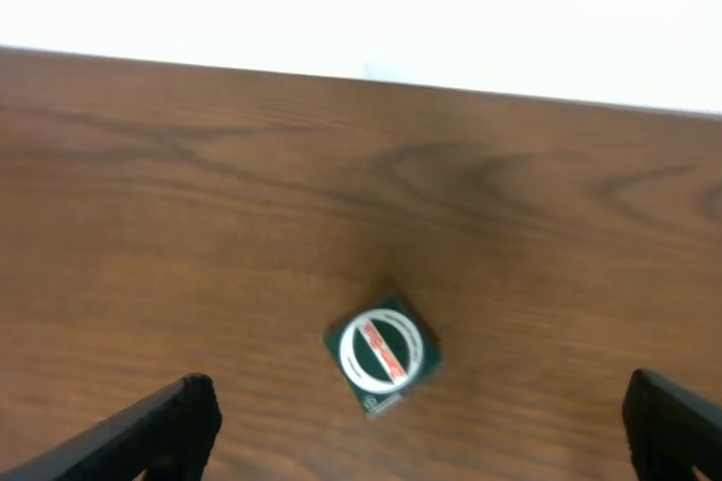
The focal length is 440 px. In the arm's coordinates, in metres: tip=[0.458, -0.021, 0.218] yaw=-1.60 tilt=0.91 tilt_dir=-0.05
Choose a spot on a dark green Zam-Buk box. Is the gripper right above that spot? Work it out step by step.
Dark green Zam-Buk box: pixel (383, 348)
Spot straight below the gripper: (399, 435)
Error right in the picture ≈ -0.013 m
Error up in the picture ≈ 0.054 m
Picture right, in the arm's axes = (cos(yaw), sin(yaw)) = (cos(-1.60), sin(-1.60)) = (-0.029, -1.000)
Picture up, in the arm's axes = (-sin(yaw), cos(yaw)) = (1.000, -0.029)
Move = error right × picture right + error up × picture up = -0.013 × (-0.029, -1.000) + 0.054 × (1.000, -0.029) = (0.054, 0.011) m
New position = tip + move = (0.458, -0.021) + (0.054, 0.011) = (0.512, -0.010) m
Distance to move = √(0.054² + 0.011²) = 0.055 m
Lined up (within 0.02 m)? 0.055 ≥ 0.02, so no
